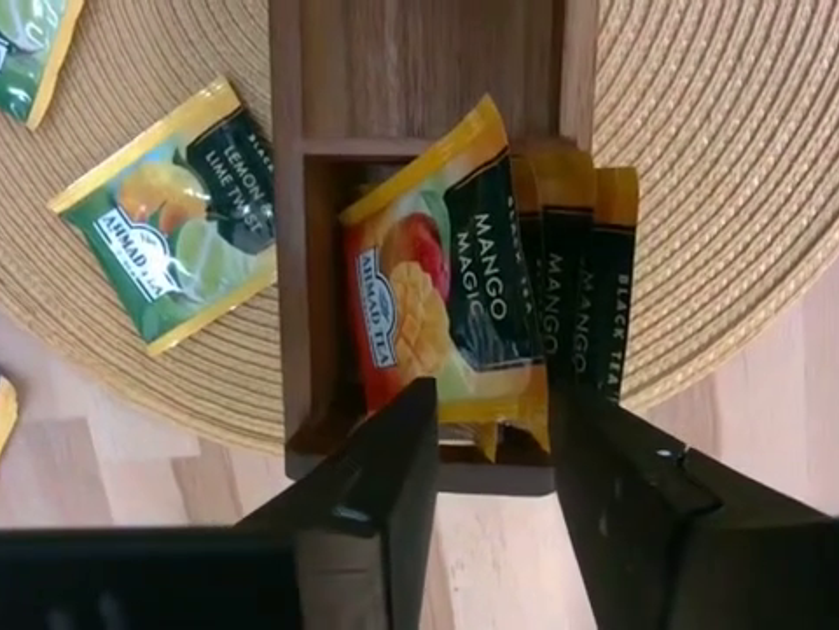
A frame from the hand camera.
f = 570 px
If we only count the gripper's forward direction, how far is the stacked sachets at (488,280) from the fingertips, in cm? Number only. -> 1.7
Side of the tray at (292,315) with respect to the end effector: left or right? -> left
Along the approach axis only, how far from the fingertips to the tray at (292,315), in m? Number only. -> 0.037
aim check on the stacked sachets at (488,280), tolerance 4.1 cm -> Yes.
